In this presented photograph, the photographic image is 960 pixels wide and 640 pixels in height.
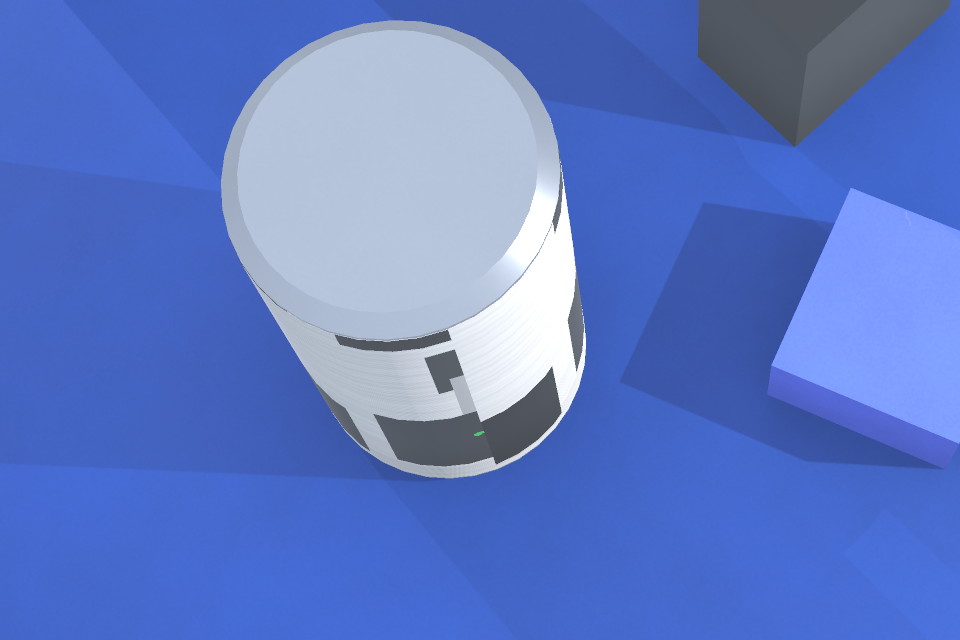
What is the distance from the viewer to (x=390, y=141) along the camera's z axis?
400 millimetres

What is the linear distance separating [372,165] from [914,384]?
0.15 m

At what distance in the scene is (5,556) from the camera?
50.9cm

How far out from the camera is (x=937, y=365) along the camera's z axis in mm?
476

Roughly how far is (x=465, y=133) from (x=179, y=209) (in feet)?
0.50

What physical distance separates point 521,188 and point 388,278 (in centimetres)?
3.0

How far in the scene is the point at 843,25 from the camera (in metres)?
0.47

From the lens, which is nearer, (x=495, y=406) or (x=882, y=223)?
(x=495, y=406)

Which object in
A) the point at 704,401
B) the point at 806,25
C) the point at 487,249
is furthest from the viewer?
the point at 704,401

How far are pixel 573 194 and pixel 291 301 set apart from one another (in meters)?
0.14

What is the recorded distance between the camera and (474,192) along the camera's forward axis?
1.297ft

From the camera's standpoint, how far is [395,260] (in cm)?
39.3

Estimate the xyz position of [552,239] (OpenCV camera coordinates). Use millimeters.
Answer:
(14, -16, 402)

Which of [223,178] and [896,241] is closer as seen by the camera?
[223,178]

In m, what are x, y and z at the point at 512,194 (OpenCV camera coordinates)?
(0.006, -0.024, 0.394)

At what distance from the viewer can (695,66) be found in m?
0.53

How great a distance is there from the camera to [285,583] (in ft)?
1.64

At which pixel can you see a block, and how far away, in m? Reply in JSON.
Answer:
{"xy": [880, 331], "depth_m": 0.480}
